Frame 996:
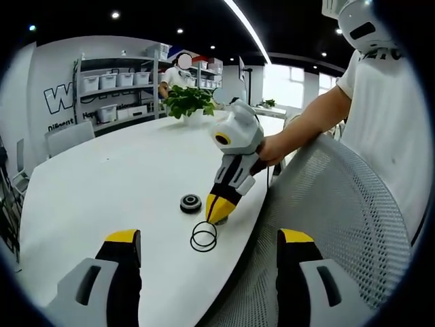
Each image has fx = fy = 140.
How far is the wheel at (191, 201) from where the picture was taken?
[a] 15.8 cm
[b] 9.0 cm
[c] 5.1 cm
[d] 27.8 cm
[d] 27.8 cm
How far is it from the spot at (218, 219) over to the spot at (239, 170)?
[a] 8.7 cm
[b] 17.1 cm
[a] 8.7 cm
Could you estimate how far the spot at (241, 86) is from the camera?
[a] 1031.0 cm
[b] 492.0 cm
[b] 492.0 cm
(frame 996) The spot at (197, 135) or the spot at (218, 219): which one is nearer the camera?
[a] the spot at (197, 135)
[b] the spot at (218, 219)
[b] the spot at (218, 219)
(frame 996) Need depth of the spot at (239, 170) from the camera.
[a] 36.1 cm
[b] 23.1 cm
[b] 23.1 cm
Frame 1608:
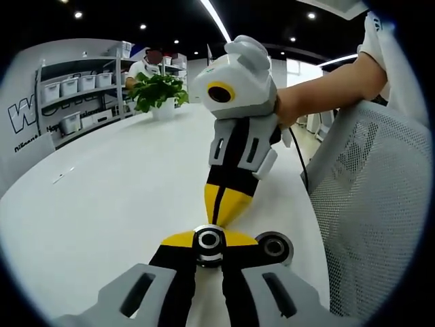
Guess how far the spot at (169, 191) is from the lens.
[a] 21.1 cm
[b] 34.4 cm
[a] 21.1 cm
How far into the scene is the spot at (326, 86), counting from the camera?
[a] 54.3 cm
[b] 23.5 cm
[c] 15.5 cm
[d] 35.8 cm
[c] 15.5 cm
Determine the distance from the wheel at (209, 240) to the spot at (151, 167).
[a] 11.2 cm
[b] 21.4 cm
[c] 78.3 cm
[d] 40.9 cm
[b] 21.4 cm
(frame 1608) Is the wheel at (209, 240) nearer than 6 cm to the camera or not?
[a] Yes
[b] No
[b] No
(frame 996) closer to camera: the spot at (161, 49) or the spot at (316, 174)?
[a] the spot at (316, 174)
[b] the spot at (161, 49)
[a] the spot at (316, 174)
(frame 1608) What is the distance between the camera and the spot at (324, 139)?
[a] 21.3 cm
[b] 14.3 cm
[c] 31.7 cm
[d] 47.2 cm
[a] 21.3 cm
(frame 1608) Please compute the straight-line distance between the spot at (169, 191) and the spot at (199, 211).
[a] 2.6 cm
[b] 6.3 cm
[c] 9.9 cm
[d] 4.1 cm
[b] 6.3 cm
